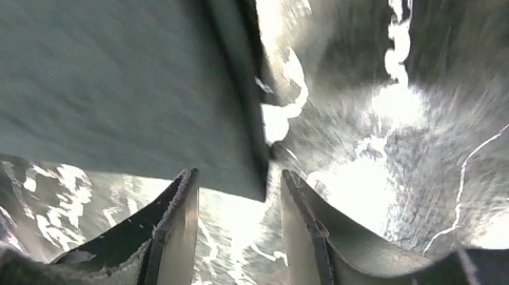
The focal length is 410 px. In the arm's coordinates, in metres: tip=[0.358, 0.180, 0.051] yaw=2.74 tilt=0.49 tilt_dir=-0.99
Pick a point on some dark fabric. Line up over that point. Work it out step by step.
Dark fabric: pixel (81, 19)
Going straight down, the gripper lands at: (278, 117)
Offset right in the picture ≈ -0.091 m
Offset up in the picture ≈ 0.035 m
Picture right, in the arm's axes = (cos(yaw), sin(yaw)) = (cos(2.74), sin(2.74)) = (-0.920, 0.391)
Picture up, in the arm's axes = (-sin(yaw), cos(yaw)) = (-0.391, -0.920)
Move = offset right × picture right + offset up × picture up = -0.091 × (-0.920, 0.391) + 0.035 × (-0.391, -0.920) = (0.070, -0.068) m
Target = tip + move = (0.358, 0.180) + (0.070, -0.068) = (0.428, 0.112) m
Distance to move = √(0.070² + (-0.068)²) = 0.098 m
Lined up to begin with (within 0.02 m)? 0.098 ≥ 0.02, so no
